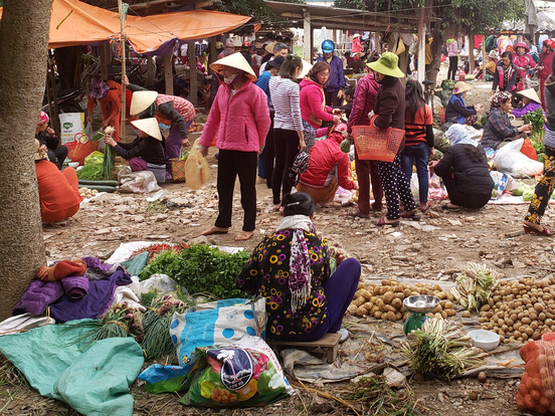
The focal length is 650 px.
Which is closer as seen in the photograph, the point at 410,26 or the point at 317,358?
the point at 317,358

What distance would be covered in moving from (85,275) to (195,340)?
3.85 feet

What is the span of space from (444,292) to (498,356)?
40.7 inches

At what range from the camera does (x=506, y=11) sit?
56.9 feet

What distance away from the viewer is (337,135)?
8230 mm

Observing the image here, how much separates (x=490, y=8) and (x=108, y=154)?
1130 centimetres

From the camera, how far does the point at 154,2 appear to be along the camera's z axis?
13.6m

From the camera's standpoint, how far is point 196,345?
4.12 meters

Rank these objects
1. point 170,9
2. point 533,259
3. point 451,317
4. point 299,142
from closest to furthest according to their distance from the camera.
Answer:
point 451,317 < point 533,259 < point 299,142 < point 170,9

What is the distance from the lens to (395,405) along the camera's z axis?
367 centimetres

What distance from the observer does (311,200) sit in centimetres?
413

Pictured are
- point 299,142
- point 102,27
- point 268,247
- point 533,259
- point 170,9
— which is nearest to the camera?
point 268,247

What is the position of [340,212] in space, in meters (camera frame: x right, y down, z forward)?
(0.80, 0.06, 8.25)

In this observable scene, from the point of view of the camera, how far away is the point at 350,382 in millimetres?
3968

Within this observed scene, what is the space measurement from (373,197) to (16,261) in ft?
16.6

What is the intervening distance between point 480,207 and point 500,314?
3.71 metres

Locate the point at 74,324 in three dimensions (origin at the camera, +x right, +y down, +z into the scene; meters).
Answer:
(-1.39, 0.80, 4.45)

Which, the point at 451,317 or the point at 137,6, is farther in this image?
the point at 137,6

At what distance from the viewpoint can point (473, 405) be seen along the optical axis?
3.69 metres

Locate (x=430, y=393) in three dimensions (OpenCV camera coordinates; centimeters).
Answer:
(91, 110, 383)

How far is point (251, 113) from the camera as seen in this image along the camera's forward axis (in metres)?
6.56

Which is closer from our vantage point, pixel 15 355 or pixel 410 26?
pixel 15 355

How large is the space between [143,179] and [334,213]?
3.01m
